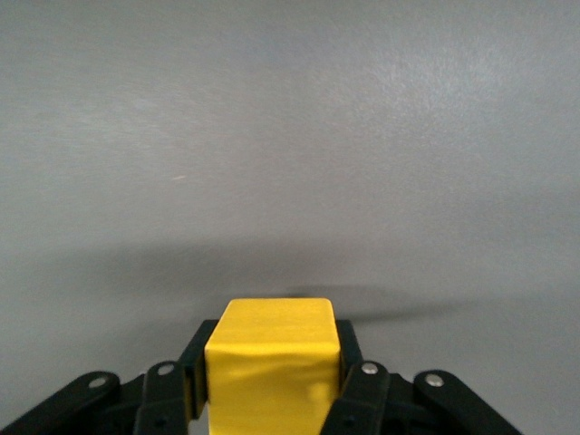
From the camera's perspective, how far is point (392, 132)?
0.197m

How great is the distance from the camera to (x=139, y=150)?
20.5 centimetres

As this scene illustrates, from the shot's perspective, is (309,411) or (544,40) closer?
(309,411)

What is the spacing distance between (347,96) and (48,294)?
221 millimetres

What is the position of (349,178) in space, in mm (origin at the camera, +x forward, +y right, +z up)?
(202, 33, 23)

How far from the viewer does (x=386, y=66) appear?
19.3 centimetres

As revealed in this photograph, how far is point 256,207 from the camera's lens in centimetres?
20.7

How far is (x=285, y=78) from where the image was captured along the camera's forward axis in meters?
0.196

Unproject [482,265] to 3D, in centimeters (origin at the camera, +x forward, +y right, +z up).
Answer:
(20.6, 11.2, -2.8)

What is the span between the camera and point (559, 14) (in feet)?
0.608

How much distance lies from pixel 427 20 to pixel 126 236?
212 millimetres

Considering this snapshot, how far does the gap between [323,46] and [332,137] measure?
4.9 centimetres

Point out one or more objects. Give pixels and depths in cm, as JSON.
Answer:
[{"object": "block", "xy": [272, 368], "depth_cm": 12.5}]

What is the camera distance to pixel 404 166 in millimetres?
200

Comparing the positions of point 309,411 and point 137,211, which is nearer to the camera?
point 309,411

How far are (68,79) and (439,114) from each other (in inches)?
8.37

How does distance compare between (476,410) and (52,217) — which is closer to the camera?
(476,410)

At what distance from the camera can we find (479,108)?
19.4 centimetres
